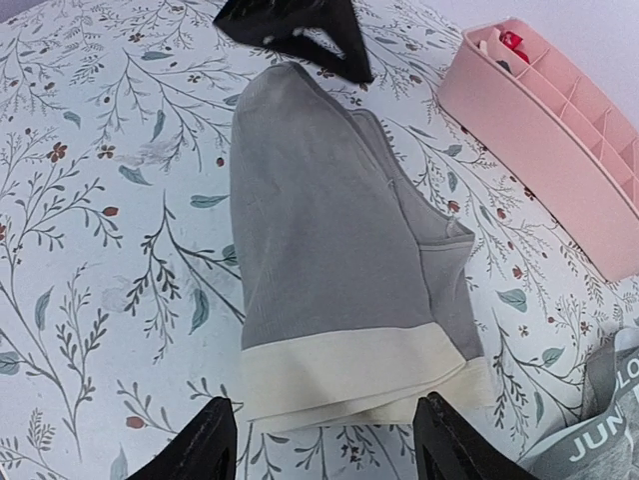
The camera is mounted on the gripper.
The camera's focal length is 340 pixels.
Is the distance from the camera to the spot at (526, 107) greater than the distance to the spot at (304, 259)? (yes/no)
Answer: Yes.
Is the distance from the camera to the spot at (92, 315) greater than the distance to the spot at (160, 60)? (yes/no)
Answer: No.
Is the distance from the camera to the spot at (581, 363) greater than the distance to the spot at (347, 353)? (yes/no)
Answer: Yes.
